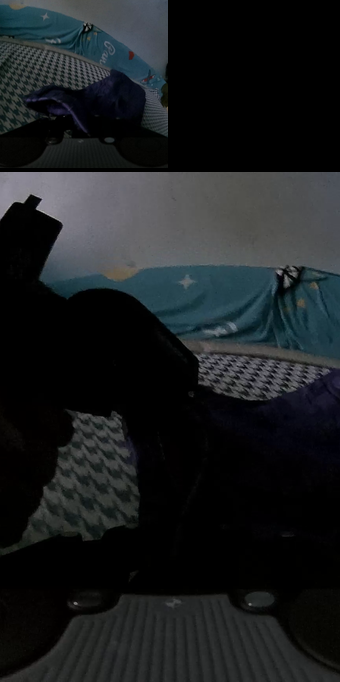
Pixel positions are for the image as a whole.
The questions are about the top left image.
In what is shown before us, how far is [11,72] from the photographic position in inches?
10.22

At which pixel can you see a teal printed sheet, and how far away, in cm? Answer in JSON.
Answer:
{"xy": [53, 29], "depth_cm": 36.2}

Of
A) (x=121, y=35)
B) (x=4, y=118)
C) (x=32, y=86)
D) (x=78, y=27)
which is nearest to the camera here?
(x=4, y=118)

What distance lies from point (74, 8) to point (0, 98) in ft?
1.607

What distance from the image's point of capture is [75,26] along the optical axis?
1.406 feet

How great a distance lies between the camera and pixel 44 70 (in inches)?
13.80

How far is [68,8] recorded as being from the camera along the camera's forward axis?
0.365 m

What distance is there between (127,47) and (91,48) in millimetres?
260

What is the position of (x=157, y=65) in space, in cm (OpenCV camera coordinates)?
(75.3, -20.0, 77.3)

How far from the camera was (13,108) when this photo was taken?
196 millimetres

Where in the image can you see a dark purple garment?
(104, 98)

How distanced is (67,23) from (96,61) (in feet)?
0.817

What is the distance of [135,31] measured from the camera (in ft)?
1.678

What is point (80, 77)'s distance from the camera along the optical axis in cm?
43.5

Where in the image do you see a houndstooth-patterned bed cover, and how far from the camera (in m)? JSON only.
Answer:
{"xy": [27, 72], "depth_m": 0.299}

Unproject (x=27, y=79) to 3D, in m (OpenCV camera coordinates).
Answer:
(-0.186, -0.017, 0.283)

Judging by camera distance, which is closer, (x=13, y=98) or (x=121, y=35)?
(x=13, y=98)

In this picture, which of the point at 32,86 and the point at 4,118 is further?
the point at 32,86

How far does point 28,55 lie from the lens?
1.161ft

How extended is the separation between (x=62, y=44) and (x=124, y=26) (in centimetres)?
39.3
